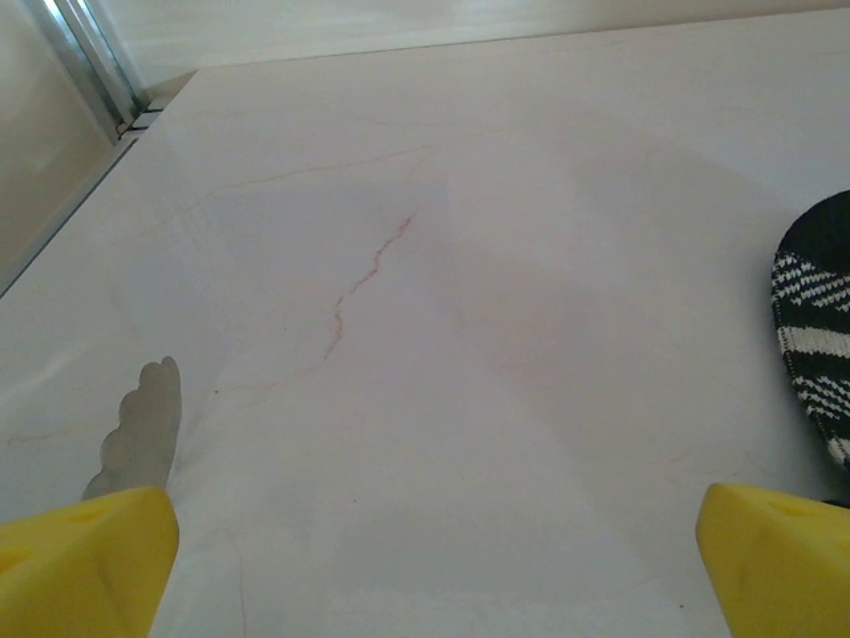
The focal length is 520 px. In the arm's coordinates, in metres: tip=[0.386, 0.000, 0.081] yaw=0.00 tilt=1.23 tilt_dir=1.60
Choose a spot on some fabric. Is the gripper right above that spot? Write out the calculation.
Fabric: pixel (810, 282)
Spot straight below the gripper: (458, 622)
Error right in the picture ≈ 0.140 m
Error up in the picture ≈ 0.107 m
Picture right, in the arm's axes = (cos(yaw), sin(yaw)) = (cos(0.00), sin(0.00)) = (1.000, 0.000)
Picture up, in the arm's axes = (-sin(yaw), cos(yaw)) = (0.000, 1.000)
Move = error right × picture right + error up × picture up = 0.140 × (1.000, 0.000) + 0.107 × (0.000, 1.000) = (0.140, 0.107) m
New position = tip + move = (0.386, 0.000) + (0.140, 0.107) = (0.526, 0.107) m
Length of the move = √(0.140² + 0.107²) = 0.176 m
Lined up (within 0.02 m)? 0.176 ≥ 0.02, so no
